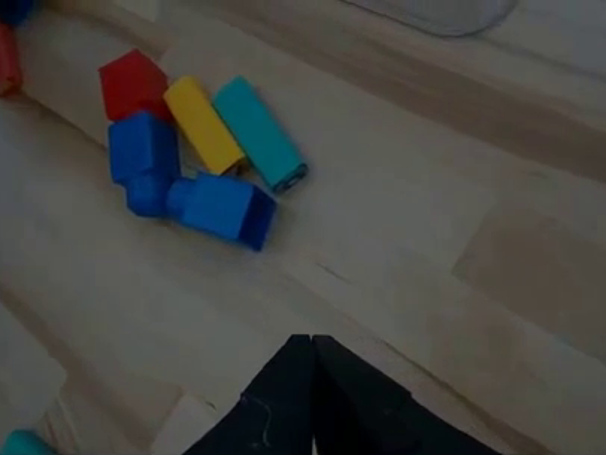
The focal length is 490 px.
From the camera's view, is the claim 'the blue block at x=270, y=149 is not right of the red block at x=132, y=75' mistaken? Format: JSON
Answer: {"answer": "yes"}
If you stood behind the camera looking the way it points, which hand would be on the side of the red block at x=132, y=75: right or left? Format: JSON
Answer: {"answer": "left"}
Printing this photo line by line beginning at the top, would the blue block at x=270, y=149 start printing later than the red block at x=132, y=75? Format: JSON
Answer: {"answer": "yes"}
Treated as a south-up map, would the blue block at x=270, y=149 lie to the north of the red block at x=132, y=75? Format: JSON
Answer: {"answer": "yes"}
